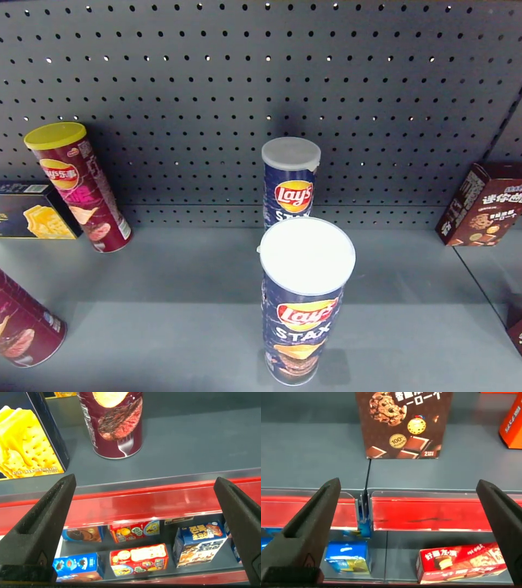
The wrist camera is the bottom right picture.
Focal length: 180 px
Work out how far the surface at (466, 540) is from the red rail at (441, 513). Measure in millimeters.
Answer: 442 millimeters.
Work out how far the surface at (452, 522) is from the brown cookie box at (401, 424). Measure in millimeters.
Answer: 122 millimeters.
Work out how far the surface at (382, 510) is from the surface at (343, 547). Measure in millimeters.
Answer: 299 millimeters.
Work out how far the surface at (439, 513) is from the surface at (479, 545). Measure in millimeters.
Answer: 339 millimeters.
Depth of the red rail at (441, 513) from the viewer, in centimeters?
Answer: 19.3 centimeters.
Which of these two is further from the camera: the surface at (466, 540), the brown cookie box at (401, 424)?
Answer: The surface at (466, 540).
